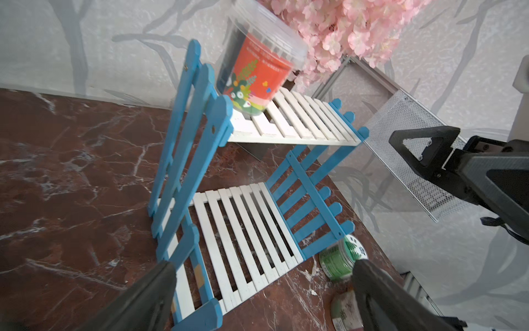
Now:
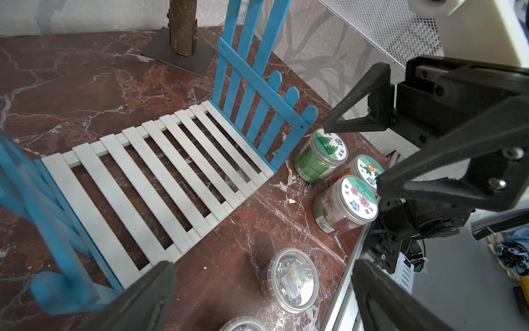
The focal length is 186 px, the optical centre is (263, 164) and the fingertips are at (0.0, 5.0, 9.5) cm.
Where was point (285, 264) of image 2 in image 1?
out of view
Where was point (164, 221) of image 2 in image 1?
[219, 275]
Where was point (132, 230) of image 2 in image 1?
[196, 275]
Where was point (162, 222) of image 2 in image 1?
[217, 276]
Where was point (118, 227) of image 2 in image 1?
[189, 269]
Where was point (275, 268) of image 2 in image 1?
out of view
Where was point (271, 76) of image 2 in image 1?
[322, 189]
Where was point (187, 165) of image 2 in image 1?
[241, 231]
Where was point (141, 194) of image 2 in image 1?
[207, 246]
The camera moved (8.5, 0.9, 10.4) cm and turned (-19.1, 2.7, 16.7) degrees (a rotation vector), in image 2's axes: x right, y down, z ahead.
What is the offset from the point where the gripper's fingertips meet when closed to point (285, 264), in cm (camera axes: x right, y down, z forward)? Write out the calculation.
Same point in image 1: out of view, so can't triangulate
Depth by eye ≈ 24.8 cm
Right of the camera ≈ 2.9 cm
Down from the camera ≈ 12.5 cm
From the fingertips = (right, down, depth) - fingertips = (2.9, 12.5, 24.8) - (0.0, 5.0, 9.5) = (2.9, 7.5, 15.3) cm
Between the fingers? no
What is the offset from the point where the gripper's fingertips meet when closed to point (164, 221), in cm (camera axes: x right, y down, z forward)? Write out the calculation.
Same point in image 1: (219, 275)
Lens distortion: small
Without the rotation = (219, 275) rotated by (19.1, -2.7, -16.7) degrees = (238, 212)
Parallax in x = 238 - 164 = 74 px
Pixels from centre = 238 - 263 = -25 px
Depth = (focal length · move right - pixels from centre · move ahead) / parallax = (186 · 8.5 - (-25) · 10.4) / 74 = (1581 - (-260)) / 74 = 1841 / 74 = 24.9 cm
Right of the camera ≈ -13.3 cm
Down from the camera ≈ 7.2 cm
From the fingertips = (right, down, depth) - fingertips = (-13.3, 7.2, 24.9) - (0.0, 5.0, 9.5) = (-13.3, 2.2, 15.4) cm
Between the fingers? no
